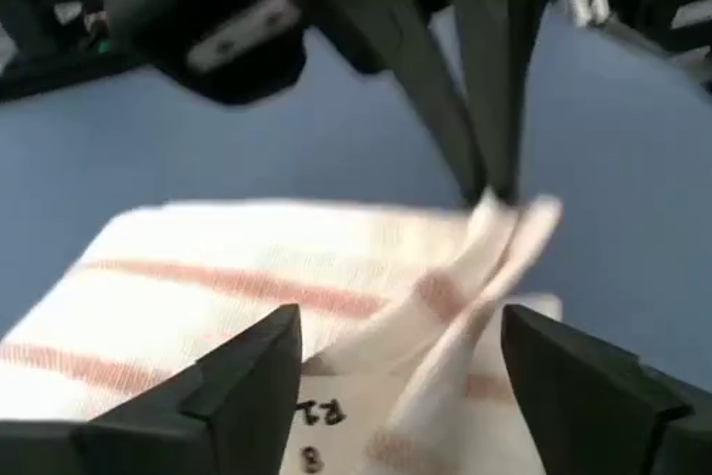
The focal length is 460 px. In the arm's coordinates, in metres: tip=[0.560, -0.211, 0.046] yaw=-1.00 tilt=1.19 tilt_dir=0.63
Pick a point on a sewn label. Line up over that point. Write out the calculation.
Sewn label: at (345, 404)
Where the gripper would land: (413, 385)
Gap right in the image ~ -0.020 m
Gap up in the image ~ -0.001 m
Image right, in the arm's axes = (cos(yaw), sin(yaw)) = (cos(-1.00), sin(-1.00)) = (0.540, -0.841)
Image up, in the arm's axes = (-sin(yaw), cos(yaw)) = (0.841, 0.540)
Move = gap right * image right + gap up * image up = -0.020 * (0.540, -0.841) + (-0.001) * (0.841, 0.540) = (-0.012, 0.016) m
Goal = tip + move = (0.560, -0.211) + (-0.012, 0.016) = (0.548, -0.195) m
Distance to move = sqrt((-0.012)**2 + 0.016**2) = 0.02000 m
Lined up before the move (within 0.02 m)? 0.02000 >= 0.02, so no
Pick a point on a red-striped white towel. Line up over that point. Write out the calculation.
Red-striped white towel: at (397, 275)
Where the gripper would land: (413, 385)
Gap right in the image ~ -0.002 m
Gap up in the image ~ 0.041 m
Image right, in the arm's axes = (cos(yaw), sin(yaw)) = (cos(-1.00), sin(-1.00)) = (0.540, -0.841)
Image up, in the arm's axes = (-sin(yaw), cos(yaw)) = (0.841, 0.540)
Move = gap right * image right + gap up * image up = -0.002 * (0.540, -0.841) + 0.041 * (0.841, 0.540) = (0.033, 0.024) m
Goal = tip + move = (0.560, -0.211) + (0.033, 0.024) = (0.593, -0.187) m
Distance to move = sqrt(0.033**2 + 0.024**2) = 0.041 m
Lined up before the move (within 0.02 m)? 0.041 >= 0.02, so no
